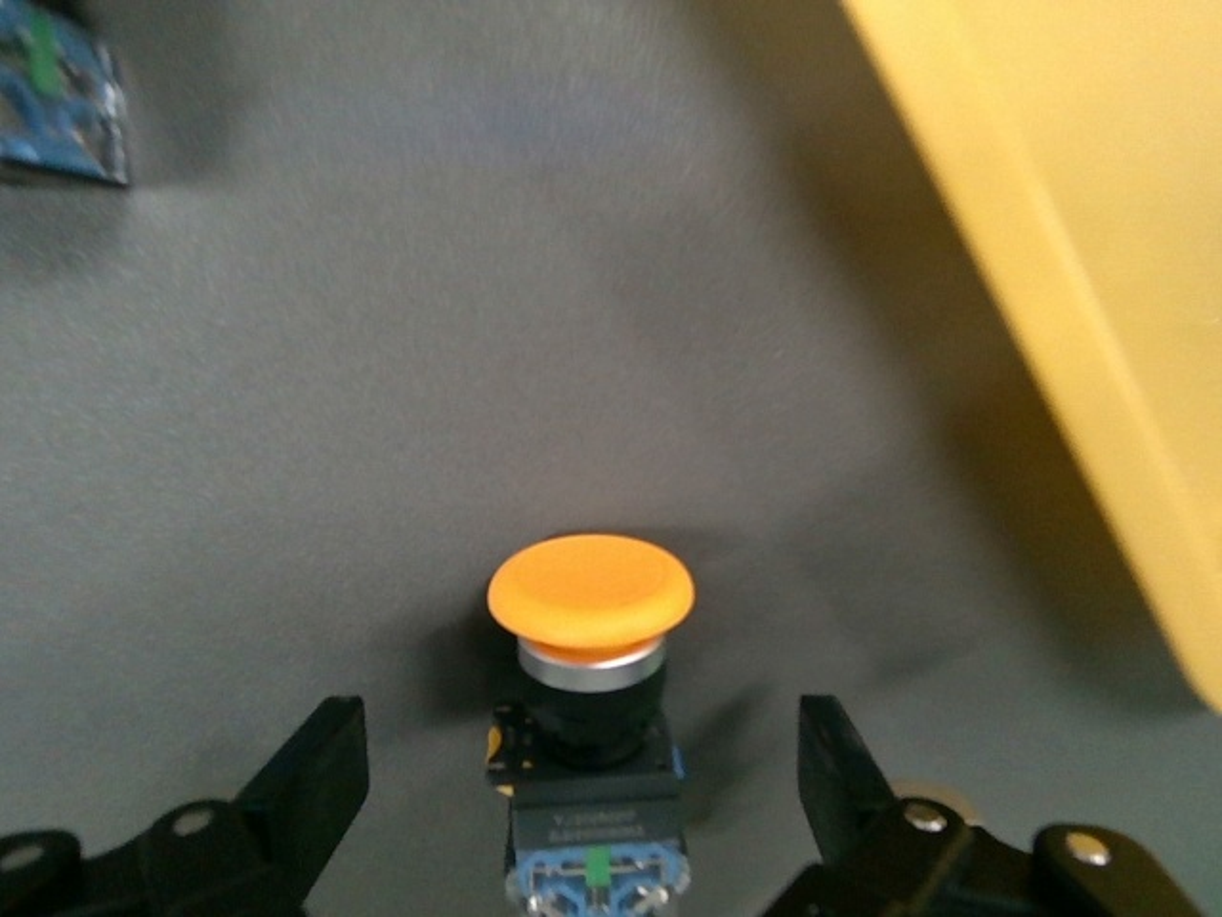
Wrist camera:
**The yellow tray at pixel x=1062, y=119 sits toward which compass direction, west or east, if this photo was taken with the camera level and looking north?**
east

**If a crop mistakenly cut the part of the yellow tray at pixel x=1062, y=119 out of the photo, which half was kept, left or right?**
left

